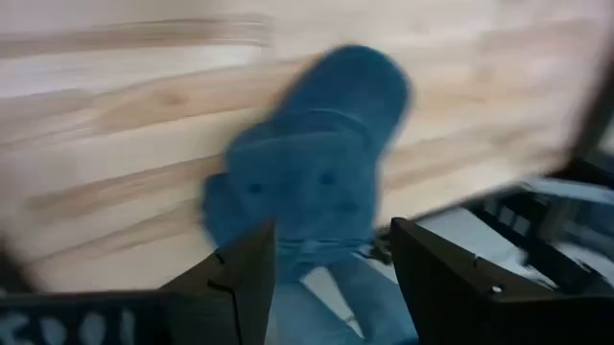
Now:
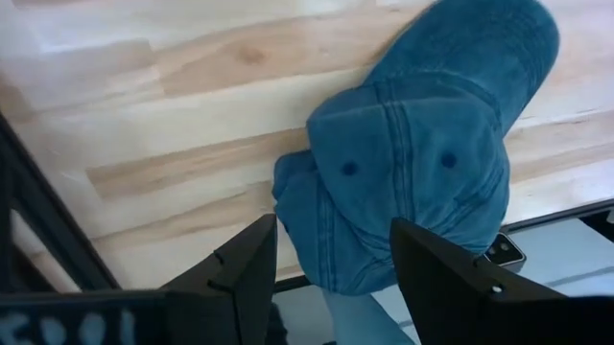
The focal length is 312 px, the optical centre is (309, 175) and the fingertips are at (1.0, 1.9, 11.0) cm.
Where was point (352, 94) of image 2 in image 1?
[259, 128]
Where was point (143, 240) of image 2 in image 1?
[82, 257]
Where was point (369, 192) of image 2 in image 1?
[271, 205]
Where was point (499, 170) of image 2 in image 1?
[365, 183]
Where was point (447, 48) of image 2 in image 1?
[330, 93]
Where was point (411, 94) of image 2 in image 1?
[302, 128]
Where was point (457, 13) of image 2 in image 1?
[335, 68]
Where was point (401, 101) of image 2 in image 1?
[293, 136]
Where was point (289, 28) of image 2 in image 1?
[205, 77]
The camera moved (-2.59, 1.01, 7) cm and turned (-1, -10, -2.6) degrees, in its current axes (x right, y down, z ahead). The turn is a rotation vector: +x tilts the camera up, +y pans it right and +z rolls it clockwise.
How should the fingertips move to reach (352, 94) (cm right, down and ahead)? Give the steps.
Same point in image 1: (259, 128)
Lens distortion: small
Corrected for the turn = (259, 128) rotated by (1, 10, 2.6) degrees = (316, 122)
Shift in x = 316 − 352 = -36 px
Pixels from centre = 316 − 309 = 7 px
Depth = (focal length × move right − pixels from centre × move ahead) ÷ shift = (312 × (-2.59) − 7 × 7) ÷ (-36) = (-808.08 − 49) ÷ (-36) = -857.08 ÷ (-36) = 23.8 cm
Right of the camera = (x − centre x) × depth ÷ focal length = (352 − 309) × 23.8 ÷ 312 = 3.3 cm
Down from the camera = (y − centre y) × depth ÷ focal length = (94 − 175) × 23.8 ÷ 312 = -6.2 cm
From the fingertips = (right, down, depth) − fingertips = (3.3, -6.2, 23.8) − (1.0, 1.9, 11.0) = (2.3, -8.1, 12.8) cm
Between the fingers? no
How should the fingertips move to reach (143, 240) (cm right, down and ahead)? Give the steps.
Same point in image 1: (82, 257)
Lens distortion: small, but the shift is too small to rely on once the turn is undone
Depth ≈ 30.0 cm
Right of the camera ≈ -16.2 cm
Down from the camera ≈ 6.3 cm
From the fingertips = (right, down, depth) − fingertips = (-16.2, 6.3, 30.0) − (1.0, 1.9, 11.0) = (-17.2, 4.4, 19.0) cm
Between the fingers? no
